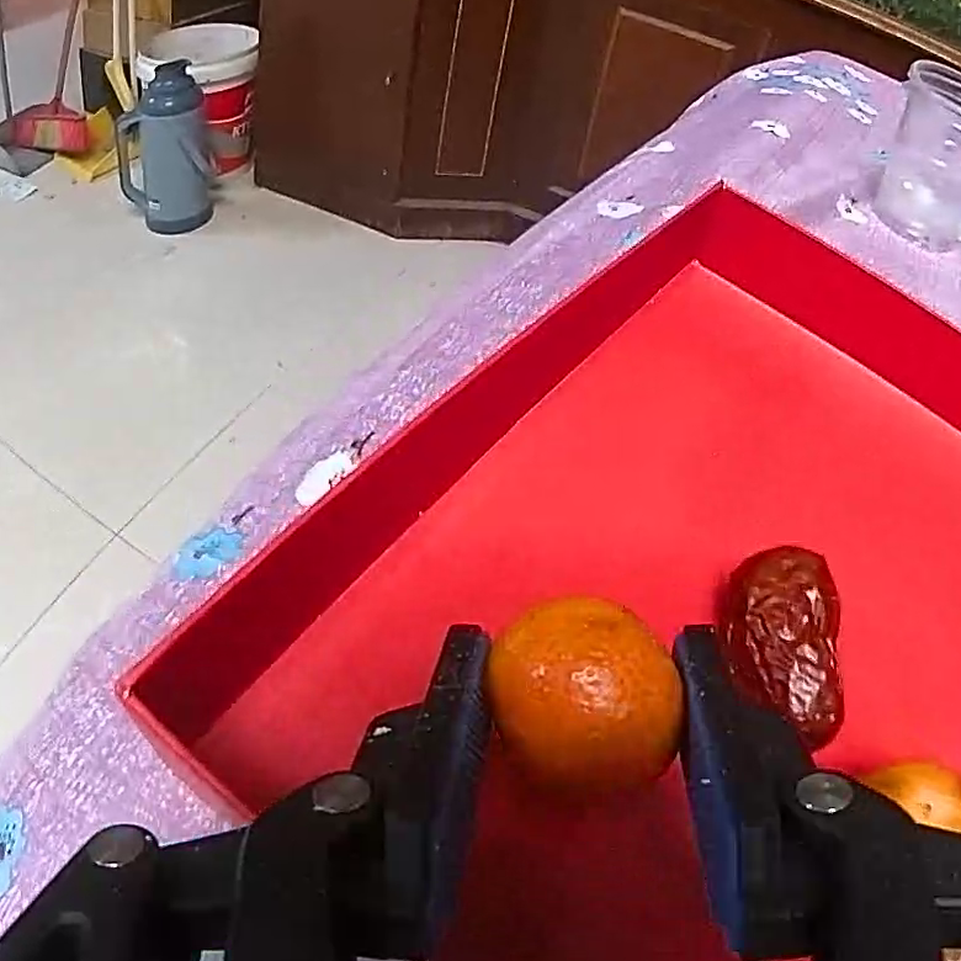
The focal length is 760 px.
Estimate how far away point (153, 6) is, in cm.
142.4
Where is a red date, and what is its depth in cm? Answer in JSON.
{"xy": [787, 641], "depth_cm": 14.5}
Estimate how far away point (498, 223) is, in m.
1.600
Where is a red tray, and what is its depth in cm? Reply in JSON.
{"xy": [833, 260], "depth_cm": 23.8}
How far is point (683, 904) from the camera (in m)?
0.122
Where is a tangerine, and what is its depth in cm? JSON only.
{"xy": [583, 690], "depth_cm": 9.8}
